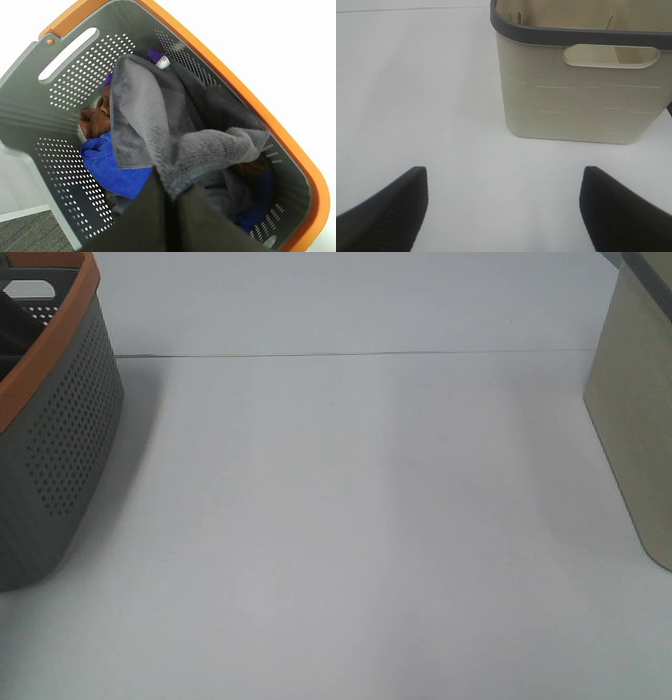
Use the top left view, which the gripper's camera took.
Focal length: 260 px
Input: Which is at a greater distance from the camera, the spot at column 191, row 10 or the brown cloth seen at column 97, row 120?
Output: The spot at column 191, row 10.
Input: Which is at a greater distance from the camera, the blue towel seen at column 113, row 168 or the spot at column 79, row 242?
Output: The blue towel seen at column 113, row 168.
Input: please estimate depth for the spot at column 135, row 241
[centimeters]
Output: Approximately 6.3 centimeters.
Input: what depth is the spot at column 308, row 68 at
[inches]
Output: Approximately 16.8 inches.
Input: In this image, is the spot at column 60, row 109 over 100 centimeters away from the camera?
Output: No.
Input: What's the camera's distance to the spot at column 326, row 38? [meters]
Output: Approximately 0.428 meters.
